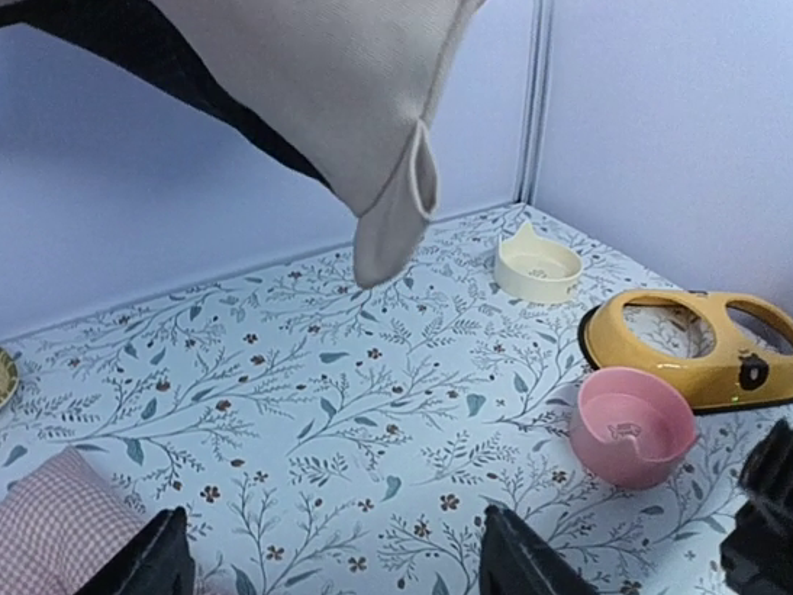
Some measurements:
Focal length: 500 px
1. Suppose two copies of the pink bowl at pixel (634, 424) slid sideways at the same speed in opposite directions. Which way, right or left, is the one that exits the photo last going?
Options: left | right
left
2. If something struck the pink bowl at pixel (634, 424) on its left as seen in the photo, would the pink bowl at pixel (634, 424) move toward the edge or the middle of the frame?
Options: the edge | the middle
the edge
